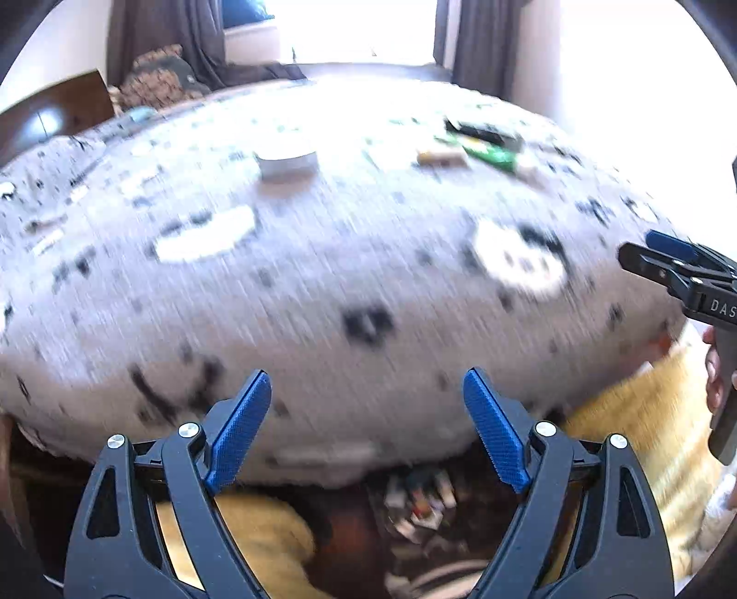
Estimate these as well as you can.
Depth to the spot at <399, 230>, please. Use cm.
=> About 20.3 centimeters.
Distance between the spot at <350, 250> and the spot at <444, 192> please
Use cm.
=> About 12.3 centimeters.
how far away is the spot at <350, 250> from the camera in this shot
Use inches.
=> About 7.4 inches.
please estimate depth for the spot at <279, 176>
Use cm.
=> About 26.2 centimeters.
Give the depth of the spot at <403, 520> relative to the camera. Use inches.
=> About 15.9 inches.
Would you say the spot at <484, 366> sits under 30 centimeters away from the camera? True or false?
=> True.
